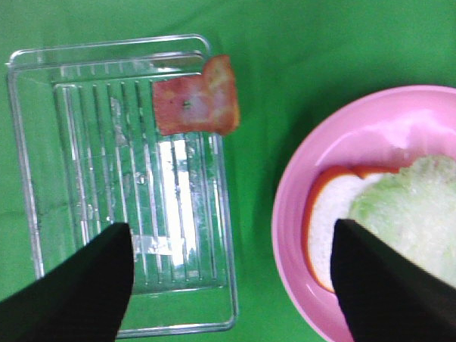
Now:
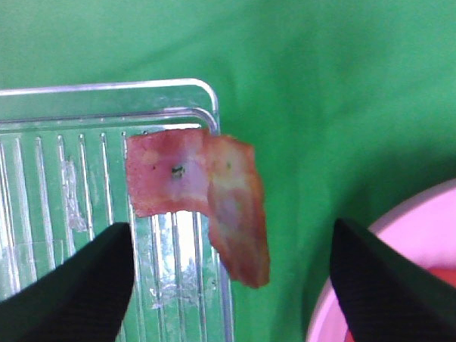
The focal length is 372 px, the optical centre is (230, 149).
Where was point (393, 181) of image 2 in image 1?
[328, 107]
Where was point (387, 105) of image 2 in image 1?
[321, 56]
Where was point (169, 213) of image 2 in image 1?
[182, 134]
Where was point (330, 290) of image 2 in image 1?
[286, 169]
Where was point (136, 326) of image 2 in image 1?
[162, 211]
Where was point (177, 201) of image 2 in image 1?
[187, 125]
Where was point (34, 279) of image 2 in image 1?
[93, 181]
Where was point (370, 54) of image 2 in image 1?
[308, 23]
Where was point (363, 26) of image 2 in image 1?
[302, 6]
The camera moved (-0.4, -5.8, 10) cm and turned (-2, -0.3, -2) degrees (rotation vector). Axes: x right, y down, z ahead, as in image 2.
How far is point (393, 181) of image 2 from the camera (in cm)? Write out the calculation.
Match in image 1: (328, 107)
Lens distortion: small
With the camera's turn undone = (328, 107) rotated by (2, 0.3, 2) degrees = (332, 97)
Disparity in y = 97 - 181 = -84 px
Pixels from centre = 97 - 149 = -52 px
Depth = (focal length · move down - pixels from centre · move ahead) / disparity = (372 · (-5.8) - (-52) · 10) / (-84) = (-2157.6 - (-520)) / (-84) = -1637.6 / (-84) = 19.5 cm
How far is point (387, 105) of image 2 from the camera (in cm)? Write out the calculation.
Match in image 1: (321, 56)
Lens distortion: small
With the camera's turn undone = (321, 56) rotated by (2, 0.3, 2) degrees = (327, 45)
Disparity in x = 327 - 387 = -60 px
Pixels from centre = 327 - 230 = 97 px
Depth = (focal length · move right - pixels from centre · move ahead) / disparity = (372 · (-0.4) - 97 · 10) / (-60) = (-148.8 - 970) / (-60) = -1118.8 / (-60) = 18.6 cm
